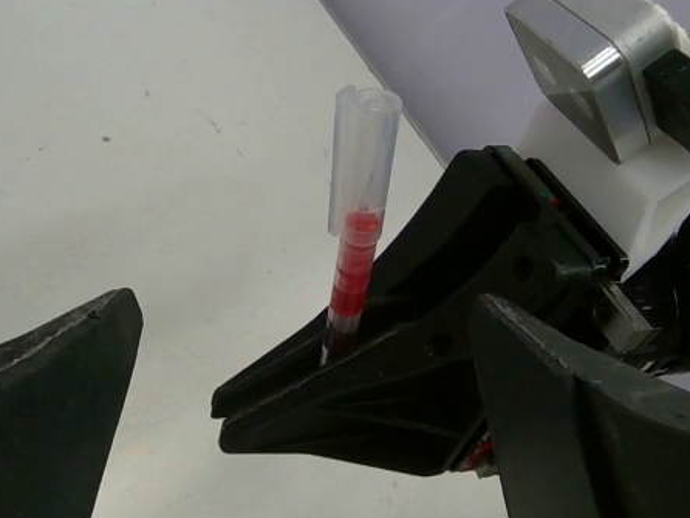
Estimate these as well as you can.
| sensor-to-point x=222, y=300 distance | 0.497 m |
| sensor-to-point x=256, y=365 distance | 0.204 m |
| sensor-to-point x=99, y=204 distance | 0.477 m |
| sensor-to-point x=511, y=48 distance | 0.717 m |
| sensor-to-point x=273, y=53 distance | 0.688 m |
| sensor-to-point x=251, y=276 distance | 0.526 m |
